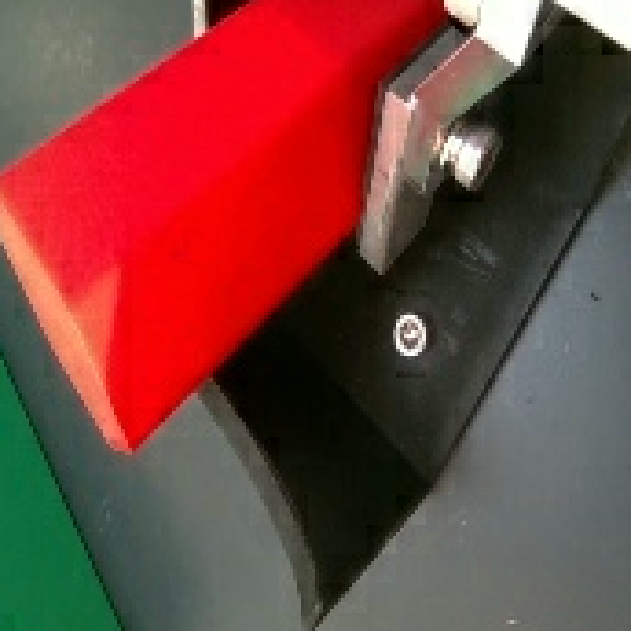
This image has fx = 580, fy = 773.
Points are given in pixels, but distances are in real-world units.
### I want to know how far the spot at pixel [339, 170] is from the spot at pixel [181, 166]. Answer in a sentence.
From the spot at pixel [339, 170] to the spot at pixel [181, 166] it is 4 centimetres.

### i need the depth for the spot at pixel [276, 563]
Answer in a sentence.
The distance between the lens and the spot at pixel [276, 563] is 21 centimetres.

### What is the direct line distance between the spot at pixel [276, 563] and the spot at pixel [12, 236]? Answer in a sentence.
The vector from the spot at pixel [276, 563] to the spot at pixel [12, 236] has a length of 13 centimetres.

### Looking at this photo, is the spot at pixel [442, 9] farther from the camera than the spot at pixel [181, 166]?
yes

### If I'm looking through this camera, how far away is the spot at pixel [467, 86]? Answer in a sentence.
By my estimate, the spot at pixel [467, 86] is 11 centimetres from the camera.

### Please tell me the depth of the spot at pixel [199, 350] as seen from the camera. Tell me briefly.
The depth of the spot at pixel [199, 350] is 12 centimetres.

